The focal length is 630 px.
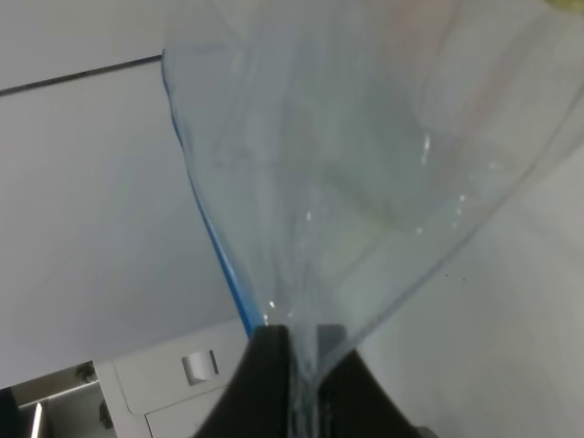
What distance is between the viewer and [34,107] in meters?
0.627

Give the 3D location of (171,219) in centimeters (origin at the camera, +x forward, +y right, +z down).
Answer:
(73.7, -14.1, 0.0)

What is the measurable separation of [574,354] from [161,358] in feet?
4.897

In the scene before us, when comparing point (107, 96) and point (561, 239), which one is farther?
point (107, 96)

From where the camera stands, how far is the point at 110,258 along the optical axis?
0.741 meters

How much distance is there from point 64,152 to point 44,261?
5.45 inches

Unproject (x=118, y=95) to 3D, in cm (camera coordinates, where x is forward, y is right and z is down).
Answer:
(64.7, -17.8, -12.7)

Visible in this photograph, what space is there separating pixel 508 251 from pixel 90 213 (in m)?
0.527

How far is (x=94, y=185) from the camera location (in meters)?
0.690

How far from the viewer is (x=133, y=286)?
2.525 ft

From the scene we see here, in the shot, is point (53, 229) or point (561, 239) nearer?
point (561, 239)

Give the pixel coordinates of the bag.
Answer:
[340,165]

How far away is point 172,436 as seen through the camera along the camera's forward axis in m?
1.794

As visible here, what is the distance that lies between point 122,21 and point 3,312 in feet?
1.214

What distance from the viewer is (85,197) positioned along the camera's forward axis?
693mm

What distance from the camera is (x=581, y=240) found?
24.4 cm

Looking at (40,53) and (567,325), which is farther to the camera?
(40,53)

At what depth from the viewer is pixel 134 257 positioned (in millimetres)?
749
